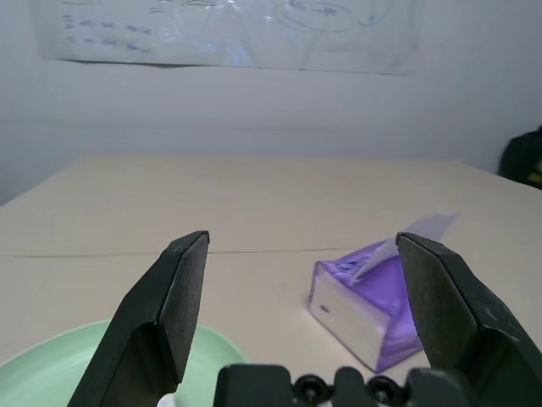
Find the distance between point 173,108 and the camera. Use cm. 132.7 cm
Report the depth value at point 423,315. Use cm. 9.7 cm
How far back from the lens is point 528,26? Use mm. 1398 mm
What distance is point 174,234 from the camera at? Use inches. 19.3 in
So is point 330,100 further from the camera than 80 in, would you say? no
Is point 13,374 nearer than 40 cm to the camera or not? yes
